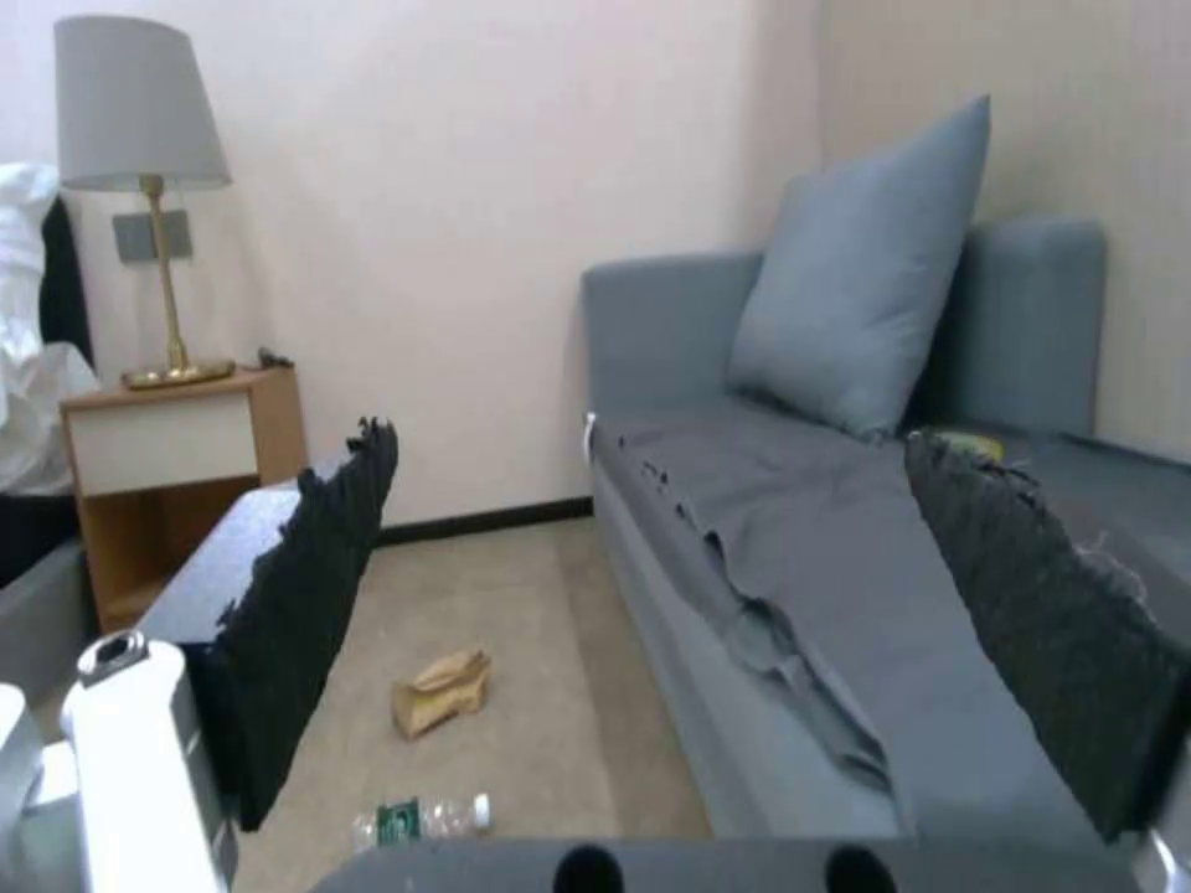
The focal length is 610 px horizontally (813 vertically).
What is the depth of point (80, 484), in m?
1.332
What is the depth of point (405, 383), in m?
1.751
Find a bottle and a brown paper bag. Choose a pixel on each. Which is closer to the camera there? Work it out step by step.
Bottle: pixel (411, 820), depth: about 80.1 cm
Brown paper bag: pixel (448, 690), depth: about 108.9 cm
Compare the depths: 80.1 < 108.9
Closer to the camera: bottle
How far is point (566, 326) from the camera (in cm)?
180.4
